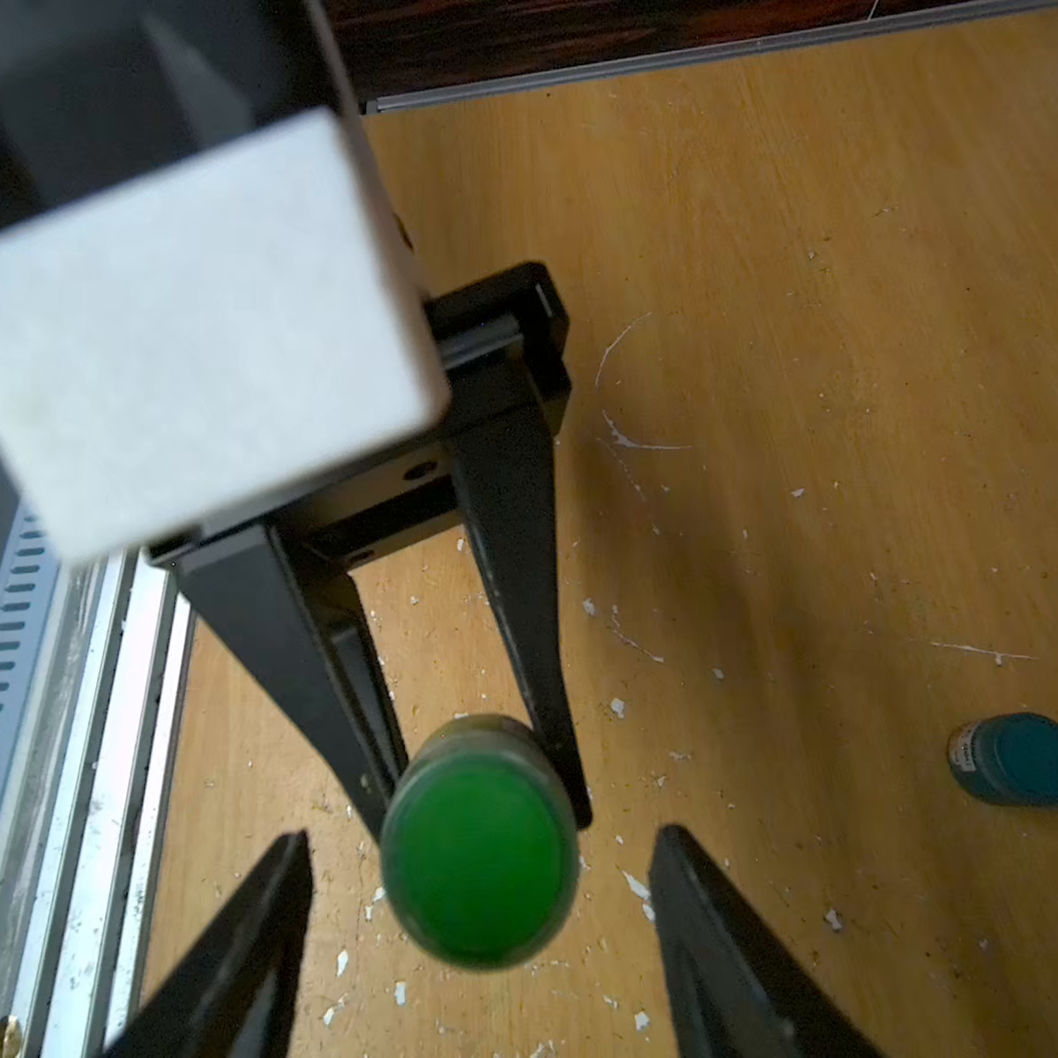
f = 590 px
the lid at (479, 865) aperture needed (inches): 1.2
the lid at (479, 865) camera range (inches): 3.6
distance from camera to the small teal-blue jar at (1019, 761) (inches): 9.3
